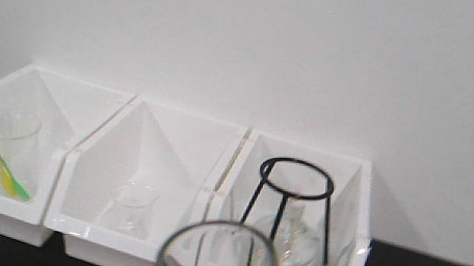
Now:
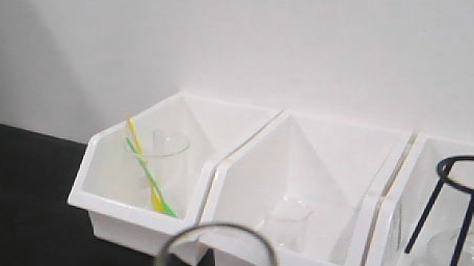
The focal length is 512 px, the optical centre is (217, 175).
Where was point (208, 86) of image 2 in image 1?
[63, 62]
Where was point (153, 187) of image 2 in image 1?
[2, 164]
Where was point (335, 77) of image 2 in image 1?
[185, 70]
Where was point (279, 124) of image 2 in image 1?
[132, 110]
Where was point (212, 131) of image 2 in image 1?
[67, 107]
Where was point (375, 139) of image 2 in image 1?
[218, 130]
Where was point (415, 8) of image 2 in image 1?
[256, 20]
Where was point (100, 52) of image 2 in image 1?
out of view
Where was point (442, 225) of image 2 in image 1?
[264, 212]
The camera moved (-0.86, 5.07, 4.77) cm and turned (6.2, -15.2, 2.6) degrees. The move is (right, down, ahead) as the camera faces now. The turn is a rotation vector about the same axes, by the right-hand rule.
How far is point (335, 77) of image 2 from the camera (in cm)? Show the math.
Match in image 1: (185, 70)
Lens distortion: small
Corrected for the turn = (185, 70) rotated by (-6.2, 15.2, -2.6) degrees = (318, 124)
Parallax in y = 124 - 77 = 47 px
Pixels from centre = 124 - 175 = -51 px
Depth = (focal length * move down - pixels from centre * move ahead) / parallax = (512 * 5.07 - (-51) * 4.77) / 47 = (2595.84 - (-243.27)) / 47 = 2839.11 / 47 = 60.4 cm
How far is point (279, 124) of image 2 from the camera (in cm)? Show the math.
Match in image 1: (132, 110)
Lens distortion: small
Corrected for the turn = (132, 110) rotated by (-6.2, 15.2, -2.6) degrees = (267, 167)
Parallax in y = 167 - 124 = 43 px
Pixels from centre = 167 - 175 = -8 px
Depth = (focal length * move down - pixels from centre * move ahead) / parallax = (512 * 5.07 - (-8) * 4.77) / 43 = (2595.84 - (-38.16)) / 43 = 2634 / 43 = 61.3 cm
